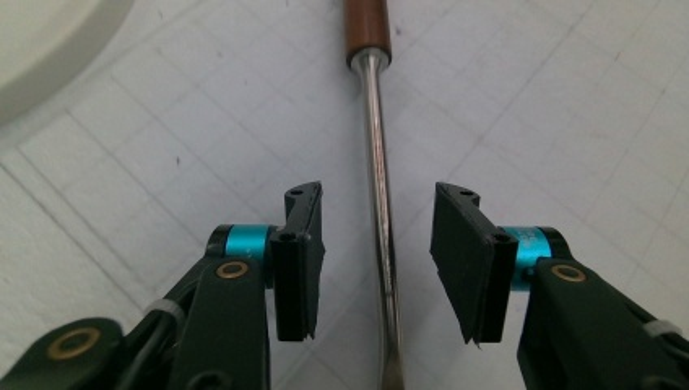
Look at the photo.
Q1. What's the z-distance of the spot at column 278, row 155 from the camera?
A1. Close to 13.0 cm.

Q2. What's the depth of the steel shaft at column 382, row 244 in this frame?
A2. Maybe 10.8 cm.

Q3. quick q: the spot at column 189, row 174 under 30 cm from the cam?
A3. yep

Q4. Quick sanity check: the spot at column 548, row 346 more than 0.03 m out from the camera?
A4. yep

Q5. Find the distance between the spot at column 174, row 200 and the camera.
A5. The camera is 12.1 cm from the spot at column 174, row 200.

